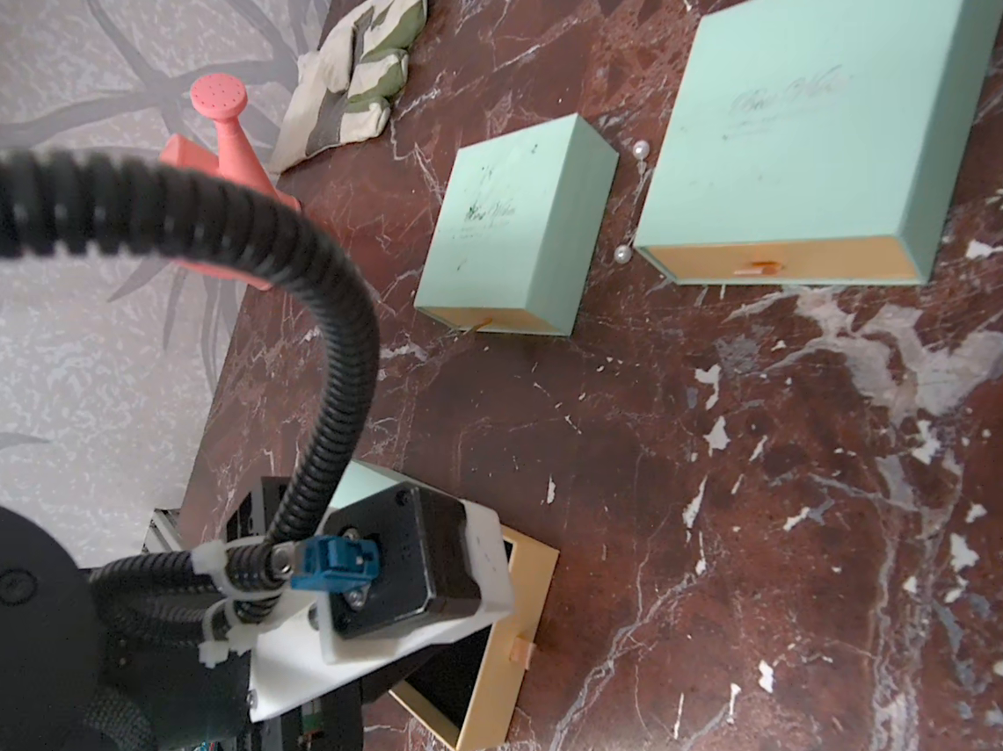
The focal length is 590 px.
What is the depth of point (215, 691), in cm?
18.6
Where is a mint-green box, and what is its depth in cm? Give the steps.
Pixel: (832, 80)
Edge pixels: (689, 60), (967, 137)
Size in pixels = √((967 - 689)² + (137 - 60)²) = 288 px
Physical size ≈ 9.8 cm
Depth = focal length · physical size / size in pixels = 590 · 9.8 / 288 = 20.1 cm
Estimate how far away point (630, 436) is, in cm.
25.9
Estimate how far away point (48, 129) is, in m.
0.605
